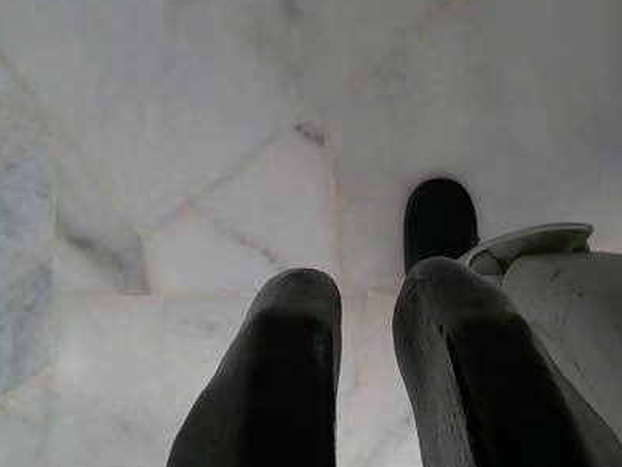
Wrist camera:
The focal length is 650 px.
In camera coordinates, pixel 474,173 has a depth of 635 millimeters.
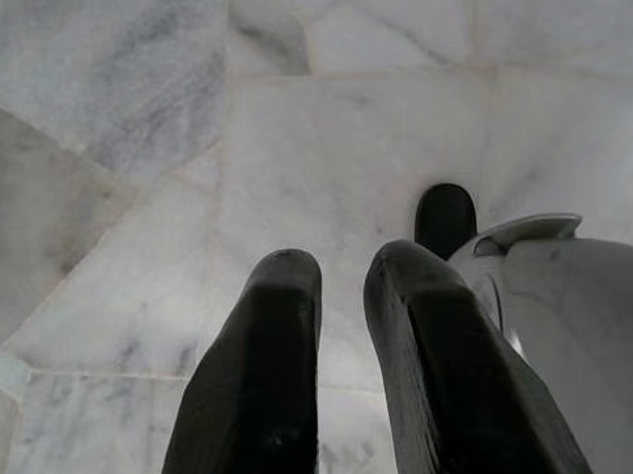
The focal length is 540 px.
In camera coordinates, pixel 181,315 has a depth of 681 millimeters.
